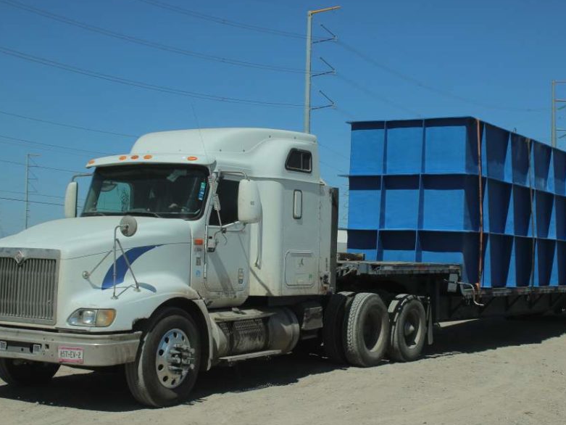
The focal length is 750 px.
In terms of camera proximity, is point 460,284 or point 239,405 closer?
point 239,405

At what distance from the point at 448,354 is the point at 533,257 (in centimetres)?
335

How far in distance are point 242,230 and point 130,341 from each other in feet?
8.06

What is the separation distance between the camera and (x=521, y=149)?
49.4 ft

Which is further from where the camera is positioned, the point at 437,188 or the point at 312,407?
the point at 437,188

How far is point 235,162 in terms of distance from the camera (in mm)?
9682

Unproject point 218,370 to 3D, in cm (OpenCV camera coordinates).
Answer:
(-94, 231, 1091)

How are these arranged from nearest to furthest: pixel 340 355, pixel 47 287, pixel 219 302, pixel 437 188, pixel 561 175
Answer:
pixel 47 287
pixel 219 302
pixel 340 355
pixel 437 188
pixel 561 175

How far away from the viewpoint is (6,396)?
868cm

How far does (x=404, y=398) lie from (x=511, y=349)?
19.6 ft

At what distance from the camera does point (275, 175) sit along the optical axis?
1015 centimetres

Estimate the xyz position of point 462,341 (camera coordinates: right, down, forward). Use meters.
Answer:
(3.73, 2.69, 15.51)

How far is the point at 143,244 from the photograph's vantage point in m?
8.32

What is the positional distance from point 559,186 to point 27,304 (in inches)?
498

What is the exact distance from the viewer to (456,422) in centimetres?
779

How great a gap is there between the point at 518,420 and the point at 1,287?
226 inches

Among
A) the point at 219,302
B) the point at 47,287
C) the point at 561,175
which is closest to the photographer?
the point at 47,287

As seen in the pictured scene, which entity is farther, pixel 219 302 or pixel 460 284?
pixel 460 284

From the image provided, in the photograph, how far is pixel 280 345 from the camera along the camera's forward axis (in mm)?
10031

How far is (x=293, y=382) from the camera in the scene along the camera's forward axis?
10047mm

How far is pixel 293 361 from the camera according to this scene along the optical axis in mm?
12015

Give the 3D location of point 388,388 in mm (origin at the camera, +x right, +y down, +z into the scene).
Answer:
(1370, 2291, 9719)

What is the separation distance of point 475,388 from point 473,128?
526cm
